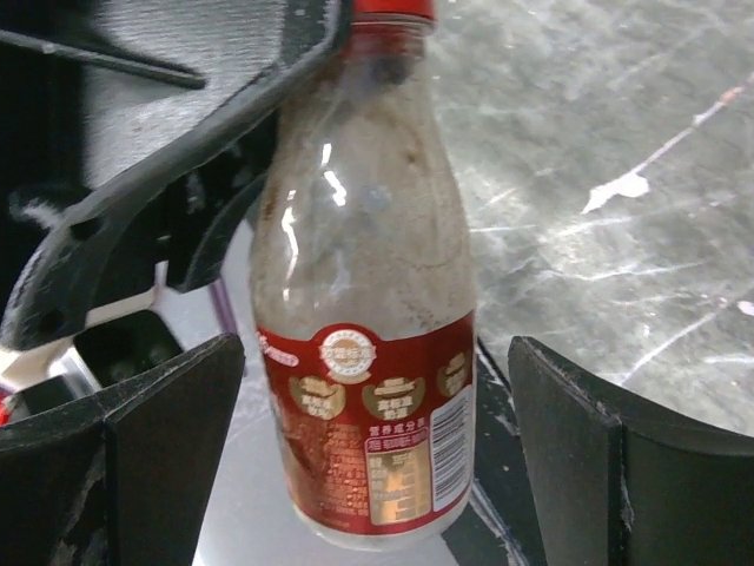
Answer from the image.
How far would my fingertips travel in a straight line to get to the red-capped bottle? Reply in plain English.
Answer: My estimate: 45 mm.
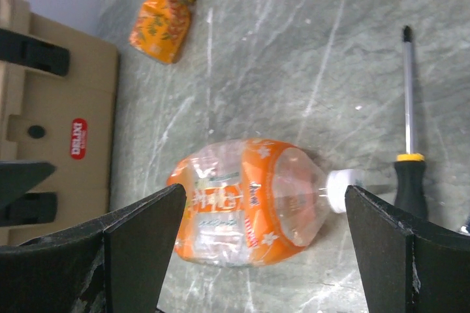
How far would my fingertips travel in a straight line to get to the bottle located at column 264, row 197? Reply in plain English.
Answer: My estimate: 58 mm.
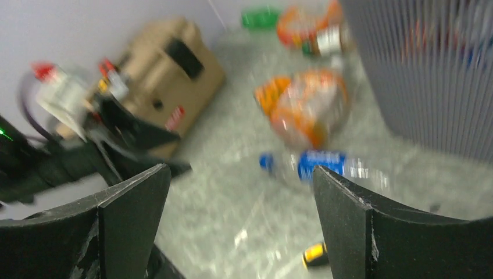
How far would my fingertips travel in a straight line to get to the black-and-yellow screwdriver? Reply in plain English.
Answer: My estimate: 275 mm.
